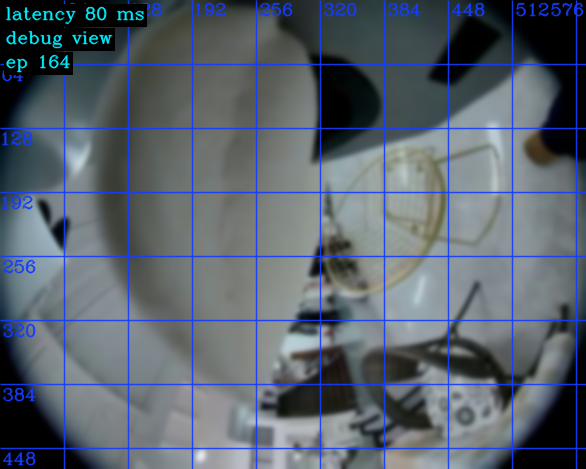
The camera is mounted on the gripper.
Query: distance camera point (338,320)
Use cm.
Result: 237 centimeters.
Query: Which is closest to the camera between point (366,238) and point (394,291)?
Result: Point (394,291).
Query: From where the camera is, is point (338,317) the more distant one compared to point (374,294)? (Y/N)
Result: Y.
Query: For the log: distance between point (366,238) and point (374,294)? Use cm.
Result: 69 centimeters.
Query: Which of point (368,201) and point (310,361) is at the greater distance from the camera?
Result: Point (310,361).
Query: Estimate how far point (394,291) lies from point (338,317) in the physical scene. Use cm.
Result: 170 centimeters.
